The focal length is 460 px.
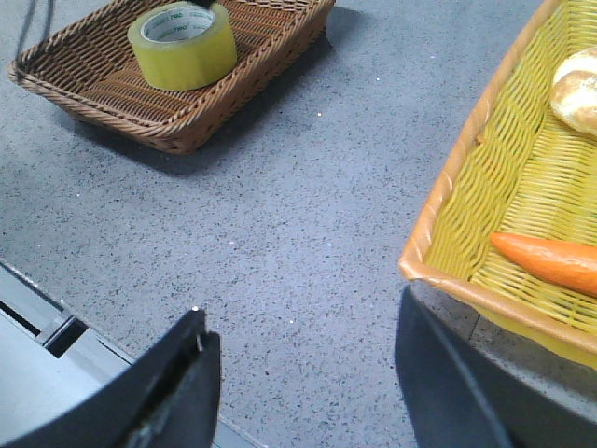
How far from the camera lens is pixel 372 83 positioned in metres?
0.50

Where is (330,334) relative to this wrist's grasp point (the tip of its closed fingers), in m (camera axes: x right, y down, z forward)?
(0.021, 0.052, 0.200)

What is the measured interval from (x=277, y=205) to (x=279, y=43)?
0.17m

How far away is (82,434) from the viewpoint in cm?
6.5

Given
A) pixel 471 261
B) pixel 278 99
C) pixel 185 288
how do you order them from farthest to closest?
pixel 278 99
pixel 185 288
pixel 471 261

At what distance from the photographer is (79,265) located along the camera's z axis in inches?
14.97

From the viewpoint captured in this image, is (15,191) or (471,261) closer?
(471,261)

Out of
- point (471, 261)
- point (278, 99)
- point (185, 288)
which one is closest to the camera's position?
point (471, 261)

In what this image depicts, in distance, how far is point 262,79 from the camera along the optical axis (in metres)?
0.49

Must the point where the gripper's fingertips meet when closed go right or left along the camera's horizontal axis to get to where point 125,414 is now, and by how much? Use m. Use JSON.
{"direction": "left", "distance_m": 0.029}

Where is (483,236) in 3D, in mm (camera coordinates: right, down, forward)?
(134, 17, 329)

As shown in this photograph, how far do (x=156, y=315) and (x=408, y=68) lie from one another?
37.3 cm

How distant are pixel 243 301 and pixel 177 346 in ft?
0.83

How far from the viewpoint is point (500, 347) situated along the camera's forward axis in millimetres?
298

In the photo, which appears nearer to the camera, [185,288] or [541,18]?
[185,288]

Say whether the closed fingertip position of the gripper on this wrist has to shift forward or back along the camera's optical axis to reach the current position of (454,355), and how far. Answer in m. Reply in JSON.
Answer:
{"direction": "back", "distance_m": 0.032}

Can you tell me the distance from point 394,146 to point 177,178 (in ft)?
0.68

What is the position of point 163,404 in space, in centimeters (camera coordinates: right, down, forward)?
(-2.2, 3.2, 7.8)

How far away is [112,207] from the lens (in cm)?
42.1

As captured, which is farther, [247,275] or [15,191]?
[15,191]

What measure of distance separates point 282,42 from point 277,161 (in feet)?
0.39

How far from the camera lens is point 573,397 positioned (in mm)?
275

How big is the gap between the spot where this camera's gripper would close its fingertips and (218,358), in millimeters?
23

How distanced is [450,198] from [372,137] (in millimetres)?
159

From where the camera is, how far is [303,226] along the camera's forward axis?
15.05 inches

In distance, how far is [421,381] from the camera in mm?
95

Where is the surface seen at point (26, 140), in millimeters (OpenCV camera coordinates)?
(-291, -79, 501)
